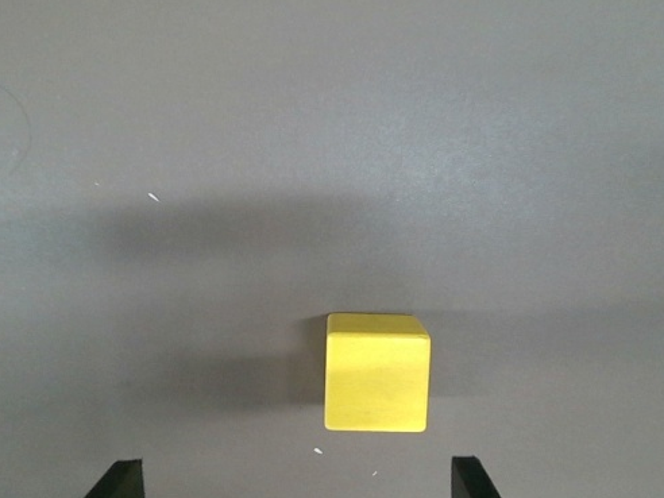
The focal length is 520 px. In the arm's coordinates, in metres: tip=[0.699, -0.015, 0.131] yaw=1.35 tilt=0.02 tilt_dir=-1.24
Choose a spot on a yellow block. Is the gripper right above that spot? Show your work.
Yellow block: pixel (378, 352)
Where the gripper would land: (315, 351)
Error right in the image ≈ 0.032 m
Error up in the image ≈ 0.012 m
Image right, in the arm's axes = (cos(yaw), sin(yaw)) = (cos(1.35), sin(1.35)) = (0.219, 0.976)
Image up, in the arm's axes = (-sin(yaw), cos(yaw)) = (-0.976, 0.219)
Move = error right × image right + error up × image up = 0.032 × (0.219, 0.976) + 0.012 × (-0.976, 0.219) = (-0.005, 0.034) m
Target = tip + move = (0.699, -0.015) + (-0.005, 0.034) = (0.694, 0.019) m
Distance to move = √((-0.005)² + 0.034²) = 0.034 m
Lined up (within 0.02 m)? 0.034 ≥ 0.02, so no
